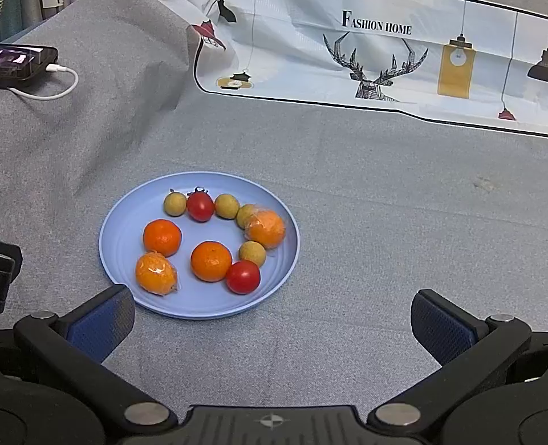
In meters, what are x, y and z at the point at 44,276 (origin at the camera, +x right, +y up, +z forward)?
(-0.210, -0.053, 0.350)

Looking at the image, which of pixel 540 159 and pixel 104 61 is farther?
pixel 540 159

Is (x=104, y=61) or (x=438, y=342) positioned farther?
(x=104, y=61)

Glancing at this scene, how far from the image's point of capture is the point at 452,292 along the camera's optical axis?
16.02 inches

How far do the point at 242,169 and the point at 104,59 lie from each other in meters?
0.225

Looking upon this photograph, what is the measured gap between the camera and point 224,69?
730mm

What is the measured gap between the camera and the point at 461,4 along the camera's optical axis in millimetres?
615

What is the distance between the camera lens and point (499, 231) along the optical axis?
47.4 cm

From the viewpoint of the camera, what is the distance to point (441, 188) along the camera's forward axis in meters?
0.528

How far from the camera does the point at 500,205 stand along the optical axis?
0.508 m

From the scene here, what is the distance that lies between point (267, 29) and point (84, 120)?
1.360 ft

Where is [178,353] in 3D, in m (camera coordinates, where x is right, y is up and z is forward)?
(-0.080, -0.112, 0.345)

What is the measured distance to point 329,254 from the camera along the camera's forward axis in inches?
17.47

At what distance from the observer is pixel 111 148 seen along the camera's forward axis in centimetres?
47.6

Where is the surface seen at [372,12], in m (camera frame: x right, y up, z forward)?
(0.172, 0.362, 0.663)

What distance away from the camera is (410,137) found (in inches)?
24.01

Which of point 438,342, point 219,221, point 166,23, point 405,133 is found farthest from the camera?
point 405,133

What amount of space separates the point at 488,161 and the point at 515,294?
0.245 m

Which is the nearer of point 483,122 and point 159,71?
point 159,71

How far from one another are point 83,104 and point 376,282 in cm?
37.1

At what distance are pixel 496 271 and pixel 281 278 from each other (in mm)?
243

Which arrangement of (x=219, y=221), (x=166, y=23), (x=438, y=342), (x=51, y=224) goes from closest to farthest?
1. (x=438, y=342)
2. (x=51, y=224)
3. (x=219, y=221)
4. (x=166, y=23)

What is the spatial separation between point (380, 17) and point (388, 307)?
51.9cm
